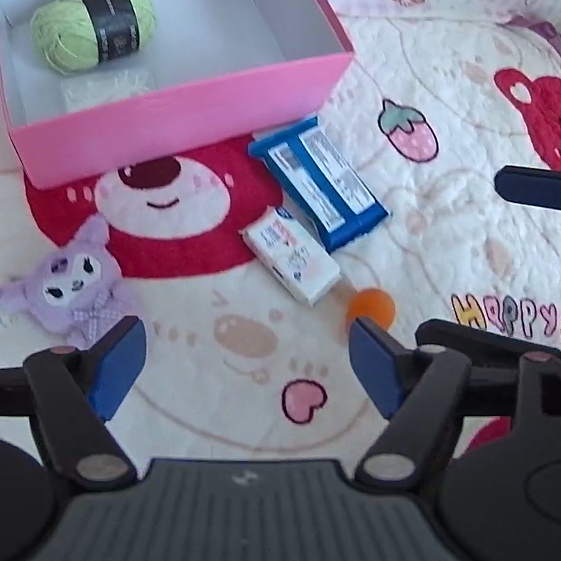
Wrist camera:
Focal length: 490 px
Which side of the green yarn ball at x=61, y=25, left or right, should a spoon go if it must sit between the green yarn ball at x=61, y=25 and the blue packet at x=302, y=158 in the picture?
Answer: Right.
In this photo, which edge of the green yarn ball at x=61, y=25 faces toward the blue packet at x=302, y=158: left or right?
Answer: Right.
